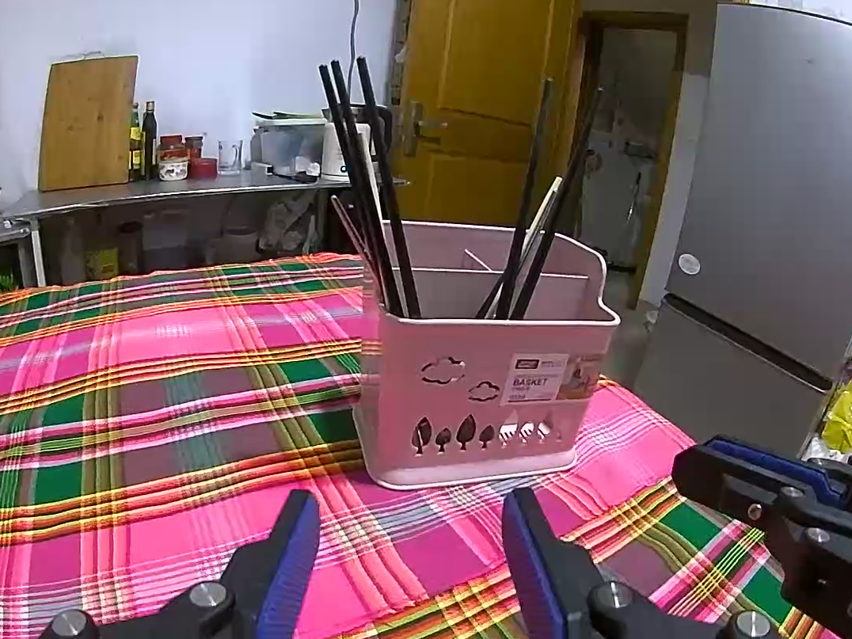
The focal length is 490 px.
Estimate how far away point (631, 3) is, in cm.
221.5
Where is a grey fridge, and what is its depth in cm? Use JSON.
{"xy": [738, 378], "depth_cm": 92.2}
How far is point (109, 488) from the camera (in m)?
0.250
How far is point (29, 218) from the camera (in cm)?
88.7
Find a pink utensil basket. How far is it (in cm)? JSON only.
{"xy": [461, 400], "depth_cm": 27.3}
